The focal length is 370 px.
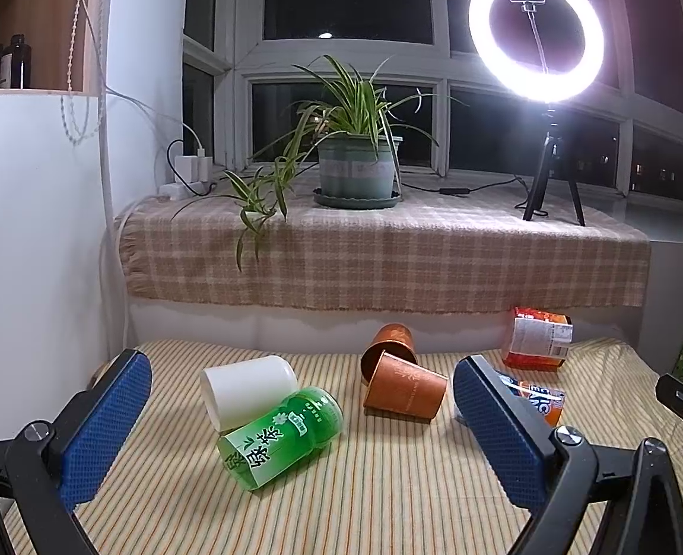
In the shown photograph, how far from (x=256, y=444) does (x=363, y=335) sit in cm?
29.0

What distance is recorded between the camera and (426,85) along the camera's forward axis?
1102 mm

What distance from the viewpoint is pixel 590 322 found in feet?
1.83

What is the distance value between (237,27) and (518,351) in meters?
1.23

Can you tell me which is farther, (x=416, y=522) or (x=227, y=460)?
(x=227, y=460)

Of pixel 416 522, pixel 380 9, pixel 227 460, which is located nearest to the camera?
pixel 416 522

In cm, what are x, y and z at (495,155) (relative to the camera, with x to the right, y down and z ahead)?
(57.6, -43.1, 120.5)

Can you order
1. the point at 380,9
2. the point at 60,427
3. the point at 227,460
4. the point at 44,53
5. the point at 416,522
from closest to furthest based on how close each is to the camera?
the point at 60,427
the point at 416,522
the point at 227,460
the point at 44,53
the point at 380,9

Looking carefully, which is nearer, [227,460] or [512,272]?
[227,460]

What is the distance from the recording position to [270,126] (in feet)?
3.88

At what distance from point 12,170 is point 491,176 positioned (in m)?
1.33

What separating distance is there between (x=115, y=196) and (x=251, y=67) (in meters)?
0.81

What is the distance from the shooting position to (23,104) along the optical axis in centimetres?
26.2

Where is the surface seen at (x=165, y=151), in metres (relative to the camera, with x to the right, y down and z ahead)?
(-0.353, -0.254, 0.648)

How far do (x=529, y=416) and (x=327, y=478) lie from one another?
0.30 m

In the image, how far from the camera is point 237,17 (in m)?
0.97

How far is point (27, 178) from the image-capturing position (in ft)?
0.97

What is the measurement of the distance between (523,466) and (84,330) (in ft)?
1.82

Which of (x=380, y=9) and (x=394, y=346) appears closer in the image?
(x=394, y=346)

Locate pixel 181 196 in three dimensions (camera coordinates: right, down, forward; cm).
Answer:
(-29.6, -15.0, 62.1)

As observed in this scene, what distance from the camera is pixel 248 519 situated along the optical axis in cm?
26.7

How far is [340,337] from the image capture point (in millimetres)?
557

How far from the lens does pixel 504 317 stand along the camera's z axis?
54.6 centimetres
